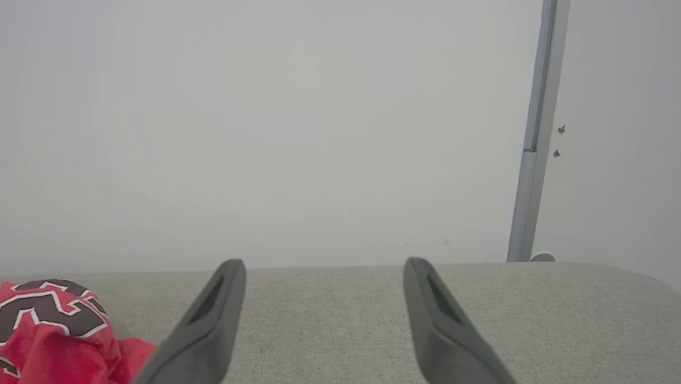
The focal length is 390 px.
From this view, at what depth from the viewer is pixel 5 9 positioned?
498 millimetres

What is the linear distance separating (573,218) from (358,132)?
0.41 metres

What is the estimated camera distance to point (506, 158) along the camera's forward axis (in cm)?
59.8

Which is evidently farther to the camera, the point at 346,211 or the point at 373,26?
the point at 346,211

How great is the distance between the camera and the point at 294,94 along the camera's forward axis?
553 mm

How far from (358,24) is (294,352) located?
0.42 meters

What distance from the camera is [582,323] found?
36.4 centimetres

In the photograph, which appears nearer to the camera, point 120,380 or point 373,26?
point 120,380

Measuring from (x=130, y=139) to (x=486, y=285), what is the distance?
52.3 centimetres

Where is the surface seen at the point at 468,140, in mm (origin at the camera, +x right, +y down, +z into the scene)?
(186, -74, 586)

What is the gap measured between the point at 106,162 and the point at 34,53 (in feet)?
0.58

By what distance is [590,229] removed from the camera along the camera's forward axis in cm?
68.7

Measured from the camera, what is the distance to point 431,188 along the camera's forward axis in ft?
2.00

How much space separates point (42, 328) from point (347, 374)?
0.21m

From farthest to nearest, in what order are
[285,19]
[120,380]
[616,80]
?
[616,80] → [285,19] → [120,380]

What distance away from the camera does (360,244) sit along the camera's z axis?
2.089 feet

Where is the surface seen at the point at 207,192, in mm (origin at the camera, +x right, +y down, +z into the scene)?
(-208, 1, 597)

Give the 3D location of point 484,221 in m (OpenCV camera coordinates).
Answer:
(0.227, 0.047, 0.631)

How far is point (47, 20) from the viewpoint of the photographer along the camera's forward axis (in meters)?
0.51

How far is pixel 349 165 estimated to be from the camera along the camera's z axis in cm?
59.2

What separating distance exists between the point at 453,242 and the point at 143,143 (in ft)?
1.66

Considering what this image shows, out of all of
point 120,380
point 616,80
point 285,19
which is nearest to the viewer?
point 120,380

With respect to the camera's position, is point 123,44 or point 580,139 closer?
point 123,44
